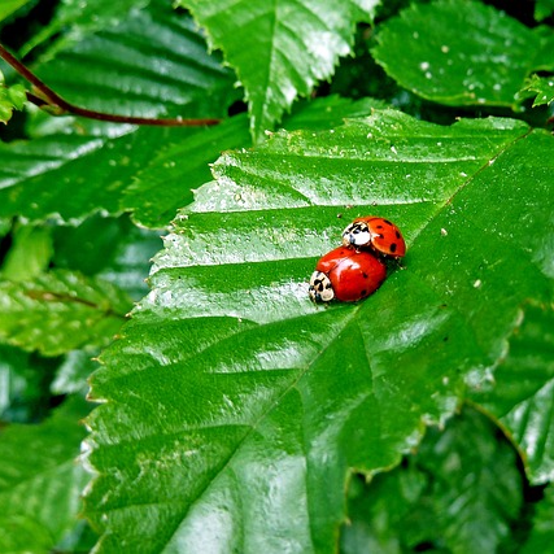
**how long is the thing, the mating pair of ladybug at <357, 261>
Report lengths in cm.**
At full length, the mating pair of ladybug at <357, 261> measures close to 1 cm.

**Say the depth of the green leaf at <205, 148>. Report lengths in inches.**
The distance between the lens and the green leaf at <205, 148> is 4 in.

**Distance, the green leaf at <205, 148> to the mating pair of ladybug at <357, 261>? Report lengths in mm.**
The segment joining the green leaf at <205, 148> and the mating pair of ladybug at <357, 261> has a length of 30 mm.

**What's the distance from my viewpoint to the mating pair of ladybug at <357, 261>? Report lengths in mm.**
The mating pair of ladybug at <357, 261> sits 76 mm from the camera.

